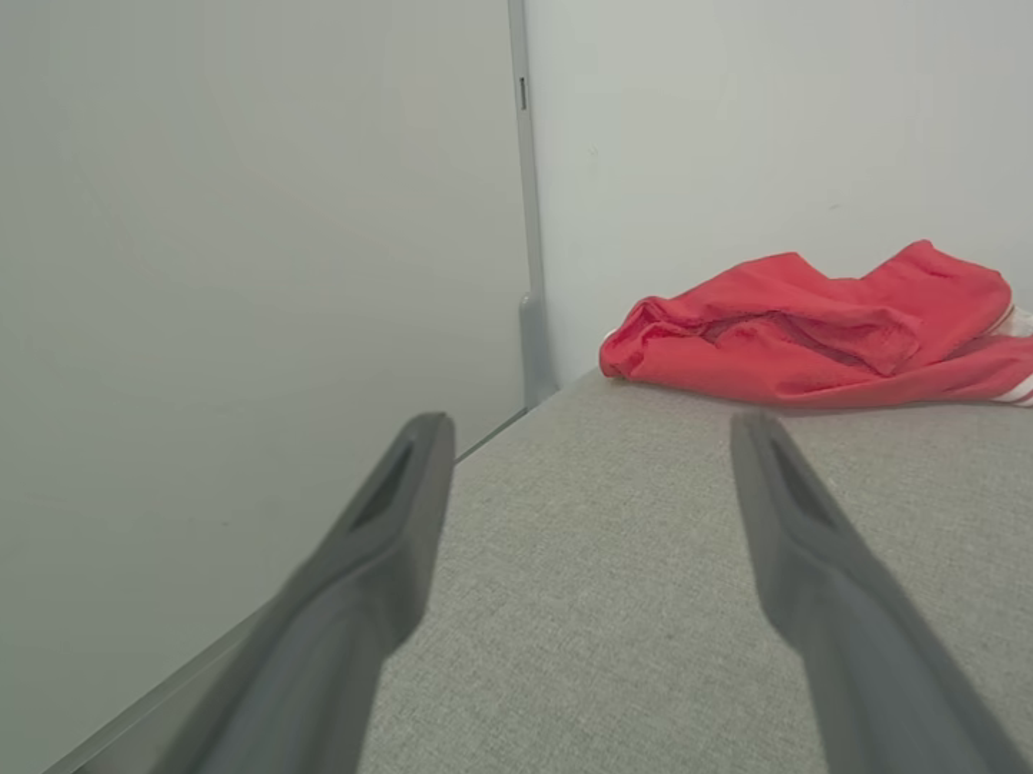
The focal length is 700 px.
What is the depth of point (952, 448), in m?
0.377
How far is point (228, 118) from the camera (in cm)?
57.5
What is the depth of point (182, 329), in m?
0.587
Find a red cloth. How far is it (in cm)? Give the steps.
Pixel: (783, 336)
Edge pixels: (618, 329), (1001, 322)
Size in the image = sqrt((1001 - 618)**2 + (329 - 322)**2) = 383 px
Physical size ~ 25.5 cm
Depth = focal length * physical size / size in the image = 700 * 25.5 / 383 = 46.6 cm
